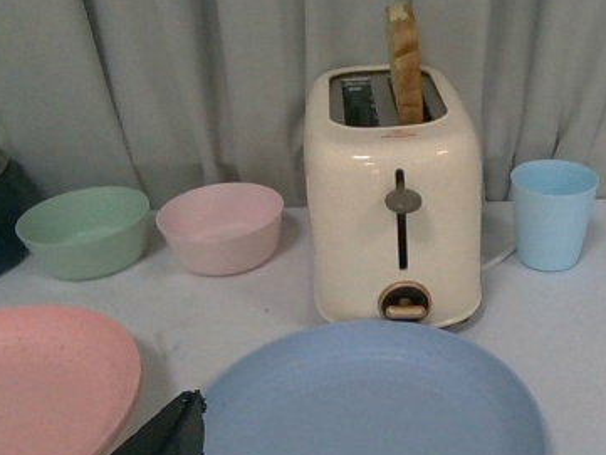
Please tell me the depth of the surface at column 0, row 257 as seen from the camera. 66.7 cm
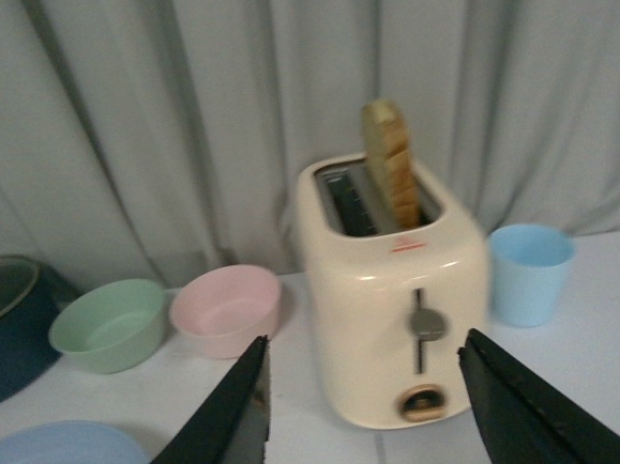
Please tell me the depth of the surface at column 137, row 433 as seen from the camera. 37.7 cm
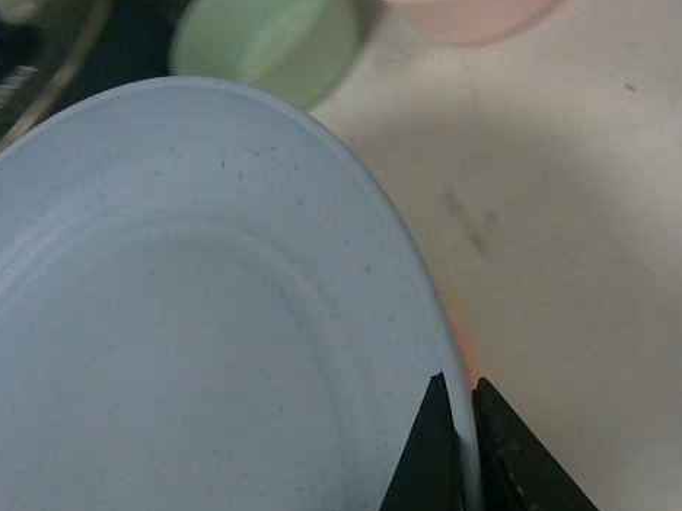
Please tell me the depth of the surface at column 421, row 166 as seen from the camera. 28.0 cm
